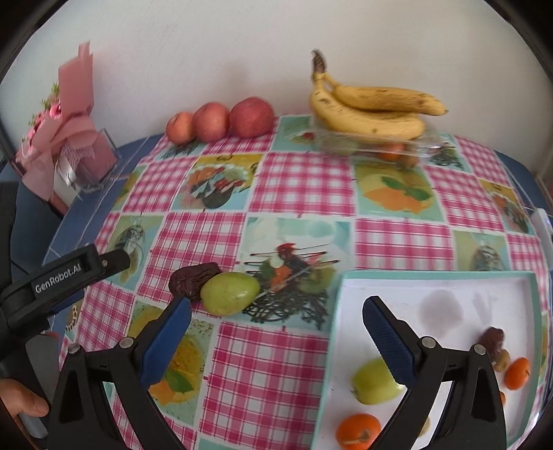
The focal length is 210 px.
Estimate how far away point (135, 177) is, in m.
0.329
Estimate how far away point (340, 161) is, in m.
0.265
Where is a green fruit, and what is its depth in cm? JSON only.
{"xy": [225, 294], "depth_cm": 16.1}
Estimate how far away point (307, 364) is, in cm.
15.2
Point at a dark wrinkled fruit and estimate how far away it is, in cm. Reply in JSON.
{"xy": [187, 281], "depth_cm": 17.7}
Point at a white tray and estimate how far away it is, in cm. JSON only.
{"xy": [450, 306], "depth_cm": 14.6}
